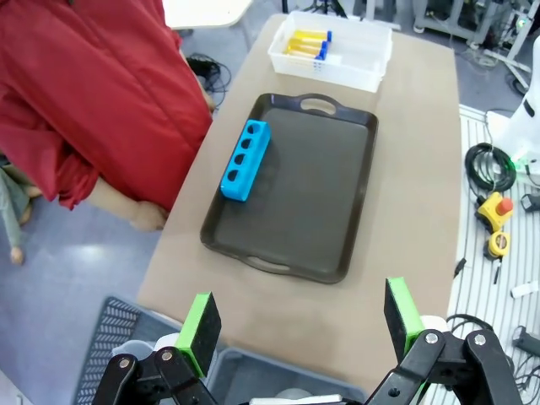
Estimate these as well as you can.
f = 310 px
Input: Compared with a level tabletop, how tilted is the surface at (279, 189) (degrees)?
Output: 0°
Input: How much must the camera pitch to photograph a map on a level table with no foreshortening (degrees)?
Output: 24°
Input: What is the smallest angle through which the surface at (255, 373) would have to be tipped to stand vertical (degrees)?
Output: 89°
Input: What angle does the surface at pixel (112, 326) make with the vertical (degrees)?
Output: 2°
